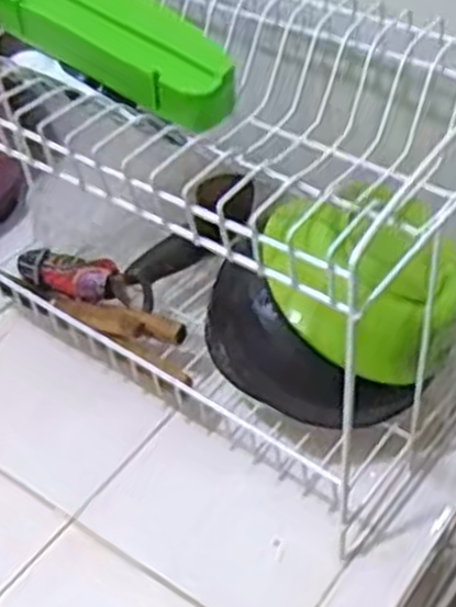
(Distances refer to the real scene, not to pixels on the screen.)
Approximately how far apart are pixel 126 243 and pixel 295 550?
1.216 ft

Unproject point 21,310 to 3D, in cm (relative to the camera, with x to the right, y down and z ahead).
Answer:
(-19.6, 0.6, 84.9)

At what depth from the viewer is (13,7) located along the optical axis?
0.674 metres

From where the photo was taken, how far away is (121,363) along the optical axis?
71.2 centimetres

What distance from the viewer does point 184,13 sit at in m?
0.698

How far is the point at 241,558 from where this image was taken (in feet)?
2.298

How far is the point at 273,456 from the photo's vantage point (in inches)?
26.64

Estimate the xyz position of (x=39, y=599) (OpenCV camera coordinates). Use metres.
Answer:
(-0.135, 0.212, 0.639)

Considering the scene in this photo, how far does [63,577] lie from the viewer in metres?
0.649

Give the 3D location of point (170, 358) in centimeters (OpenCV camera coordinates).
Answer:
(-4.7, 4.5, 72.7)

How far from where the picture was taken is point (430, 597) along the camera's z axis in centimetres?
61.6

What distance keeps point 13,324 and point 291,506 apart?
0.325 meters

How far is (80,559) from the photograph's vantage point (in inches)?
25.95

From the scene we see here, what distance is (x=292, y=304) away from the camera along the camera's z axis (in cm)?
61.1
